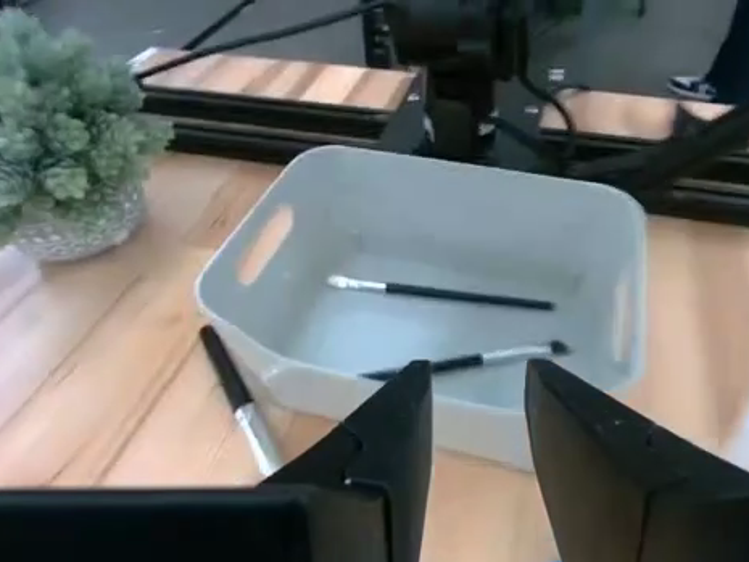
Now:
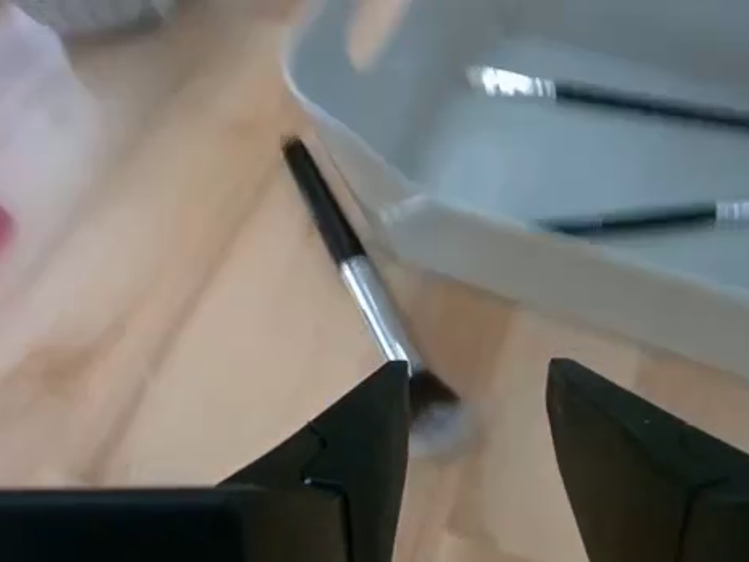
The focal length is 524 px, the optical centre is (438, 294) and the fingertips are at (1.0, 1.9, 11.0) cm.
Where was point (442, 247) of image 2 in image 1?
[299, 392]
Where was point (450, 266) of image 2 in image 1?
[311, 406]
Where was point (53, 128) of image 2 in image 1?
[27, 327]
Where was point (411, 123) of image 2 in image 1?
[287, 312]
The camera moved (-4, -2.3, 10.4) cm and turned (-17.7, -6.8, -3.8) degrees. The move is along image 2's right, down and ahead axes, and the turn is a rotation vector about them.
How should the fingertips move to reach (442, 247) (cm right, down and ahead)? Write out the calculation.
Match in image 1: (299, 392)
Lens distortion: small
Without the rotation = (299, 392) rotated by (17.7, 6.8, 3.8) degrees = (364, 221)
Disparity in x = 364 - 442 = -78 px
Pixels from centre = 364 - 438 = -74 px
Depth = (focal length × move right - pixels from centre × move ahead) / disparity = (524 × (-4) - (-74) × 10.4) / (-78) = (-2096 - (-769.6)) / (-78) = -1326.4 / (-78) = 17.0 cm
Right of the camera = (x - centre x) × depth / focal length = (442 - 438) × 17.0 / 524 = 0.1 cm
Down from the camera = (y - centre y) × depth / focal length = (247 - 294) × 17.0 / 524 = -1.5 cm
Offset = (right, down, depth) - fingertips = (0.1, -1.5, 17.0) - (1.0, 1.9, 11.0) = (-0.9, -3.4, 6.0) cm
Is that point where the fingertips would close? no
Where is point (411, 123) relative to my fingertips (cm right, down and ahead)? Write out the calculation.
Match in image 1: (287, 312)
Lens distortion: small
Without the rotation = (287, 312) rotated by (17.7, 6.8, 3.8) degrees = (353, 140)
Disparity in x = 353 - 411 = -58 px
Pixels from centre = 353 - 438 = -85 px
Depth = (focal length × move right - pixels from centre × move ahead) / disparity = (524 × (-4) - (-85) × 10.4) / (-58) = (-2096 - (-884)) / (-58) = -1212 / (-58) = 20.9 cm
Right of the camera = (x - centre x) × depth / focal length = (411 - 438) × 20.9 / 524 = -1.1 cm
Down from the camera = (y - centre y) × depth / focal length = (123 - 294) × 20.9 / 524 = -6.8 cm
Offset = (right, down, depth) - fingertips = (-1.1, -6.8, 20.9) - (1.0, 1.9, 11.0) = (-2.1, -8.7, 9.9) cm
Is that point where the fingertips would close? no
